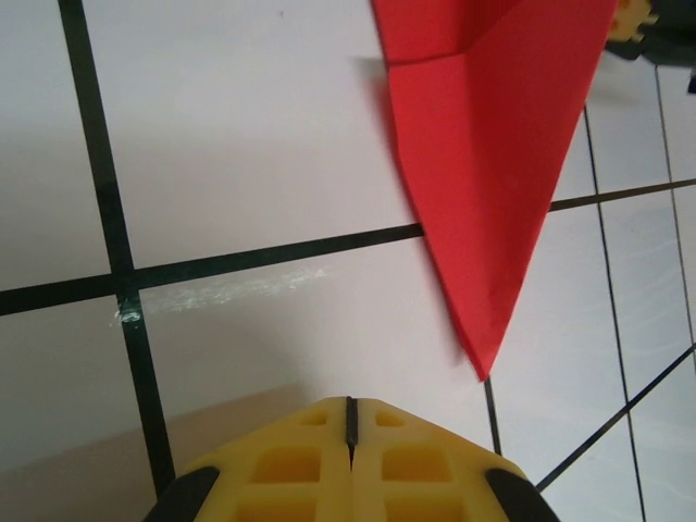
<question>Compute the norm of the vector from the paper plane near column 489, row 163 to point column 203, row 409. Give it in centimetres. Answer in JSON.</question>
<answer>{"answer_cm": 11.0}</answer>
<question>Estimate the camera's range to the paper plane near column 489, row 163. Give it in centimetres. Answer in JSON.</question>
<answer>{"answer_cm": 13.9}</answer>
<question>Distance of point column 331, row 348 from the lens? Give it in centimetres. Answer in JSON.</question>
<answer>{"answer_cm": 10.7}</answer>
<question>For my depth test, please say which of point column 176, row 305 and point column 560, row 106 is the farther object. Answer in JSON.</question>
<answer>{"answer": "point column 560, row 106"}</answer>
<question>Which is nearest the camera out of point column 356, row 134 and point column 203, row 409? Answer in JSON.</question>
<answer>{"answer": "point column 203, row 409"}</answer>
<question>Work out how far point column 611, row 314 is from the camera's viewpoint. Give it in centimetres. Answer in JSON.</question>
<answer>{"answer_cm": 19.9}</answer>
